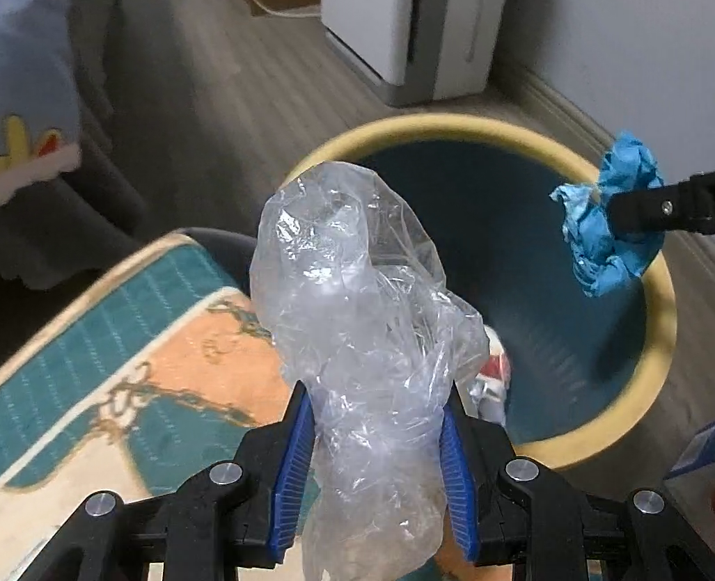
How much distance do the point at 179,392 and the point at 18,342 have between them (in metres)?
0.470

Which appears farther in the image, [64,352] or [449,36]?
[449,36]

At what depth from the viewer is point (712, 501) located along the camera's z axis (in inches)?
12.77

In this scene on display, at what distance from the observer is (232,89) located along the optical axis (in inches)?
31.95

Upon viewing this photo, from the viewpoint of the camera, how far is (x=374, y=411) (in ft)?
0.349

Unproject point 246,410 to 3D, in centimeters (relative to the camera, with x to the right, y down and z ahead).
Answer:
(-5.9, 6.3, 21.4)

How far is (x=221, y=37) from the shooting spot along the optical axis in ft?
3.224

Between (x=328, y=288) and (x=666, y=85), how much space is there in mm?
683

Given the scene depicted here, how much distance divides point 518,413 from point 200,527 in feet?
1.398

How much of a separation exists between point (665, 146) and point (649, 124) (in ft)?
0.150

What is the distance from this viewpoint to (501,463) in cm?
7.8

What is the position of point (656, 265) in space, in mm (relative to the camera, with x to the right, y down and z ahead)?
(198, -16, 234)

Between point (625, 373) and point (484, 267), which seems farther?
point (484, 267)

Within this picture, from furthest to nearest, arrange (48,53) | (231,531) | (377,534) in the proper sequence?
(48,53)
(377,534)
(231,531)

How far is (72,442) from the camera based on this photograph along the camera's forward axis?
0.652 ft

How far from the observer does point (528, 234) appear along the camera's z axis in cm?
35.1

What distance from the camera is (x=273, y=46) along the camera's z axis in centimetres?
92.8
